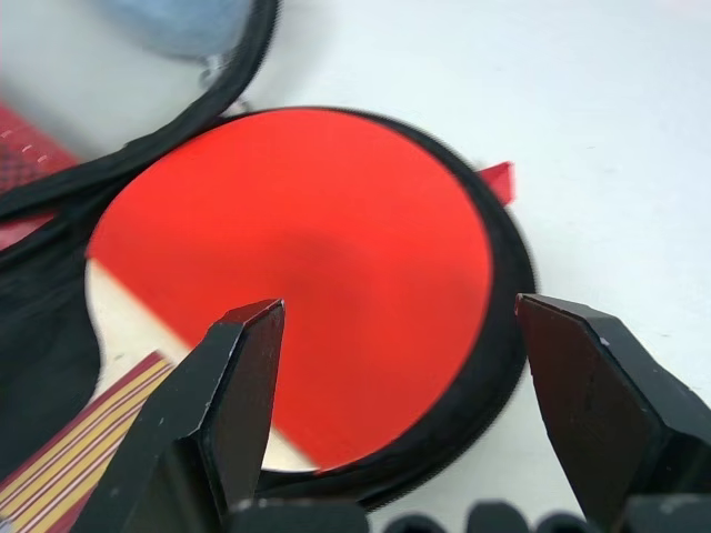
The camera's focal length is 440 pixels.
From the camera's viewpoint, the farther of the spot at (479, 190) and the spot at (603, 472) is the spot at (479, 190).
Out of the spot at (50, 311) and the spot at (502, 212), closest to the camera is the spot at (50, 311).
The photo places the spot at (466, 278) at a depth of 6.9 inches.
